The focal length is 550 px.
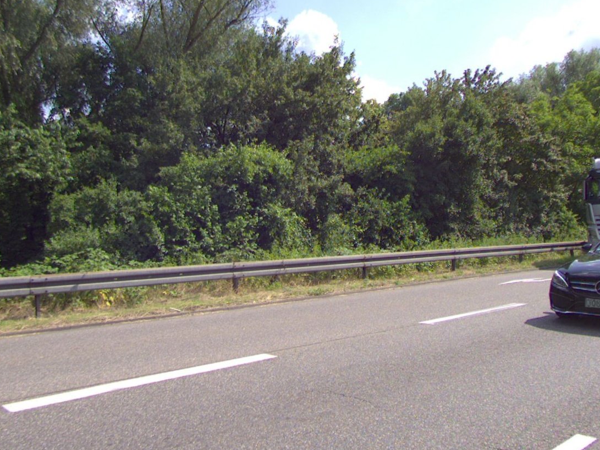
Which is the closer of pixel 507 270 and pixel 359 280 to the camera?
pixel 359 280

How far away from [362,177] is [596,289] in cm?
1453

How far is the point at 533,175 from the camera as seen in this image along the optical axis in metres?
27.5

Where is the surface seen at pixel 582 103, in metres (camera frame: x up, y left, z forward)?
(7.59, -18.15, 37.03)

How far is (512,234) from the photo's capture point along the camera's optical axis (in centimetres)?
2408

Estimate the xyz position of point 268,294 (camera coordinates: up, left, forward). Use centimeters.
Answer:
(-138, 67, 1139)

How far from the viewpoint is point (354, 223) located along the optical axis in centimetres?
1937

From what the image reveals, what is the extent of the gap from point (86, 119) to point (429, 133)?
14.0 meters

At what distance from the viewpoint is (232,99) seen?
2038 centimetres

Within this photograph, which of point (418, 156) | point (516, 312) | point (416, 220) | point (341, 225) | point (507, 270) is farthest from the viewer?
point (418, 156)

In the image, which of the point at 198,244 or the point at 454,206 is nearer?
the point at 198,244

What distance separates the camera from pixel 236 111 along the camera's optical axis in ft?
65.3

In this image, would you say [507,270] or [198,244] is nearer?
[198,244]

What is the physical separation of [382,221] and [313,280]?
6.03m

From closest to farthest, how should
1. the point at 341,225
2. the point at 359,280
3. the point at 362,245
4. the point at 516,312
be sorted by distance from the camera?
the point at 516,312 < the point at 359,280 < the point at 362,245 < the point at 341,225

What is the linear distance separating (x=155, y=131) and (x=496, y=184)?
16.1 meters

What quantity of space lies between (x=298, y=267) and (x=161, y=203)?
4.43m

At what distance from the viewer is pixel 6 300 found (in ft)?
30.1

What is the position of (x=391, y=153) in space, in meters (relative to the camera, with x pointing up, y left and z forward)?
(2.73, -3.56, 21.98)

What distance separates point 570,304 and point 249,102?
1773cm

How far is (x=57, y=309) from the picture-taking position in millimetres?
9434

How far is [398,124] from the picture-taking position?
83.9 ft

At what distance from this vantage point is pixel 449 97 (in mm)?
26068
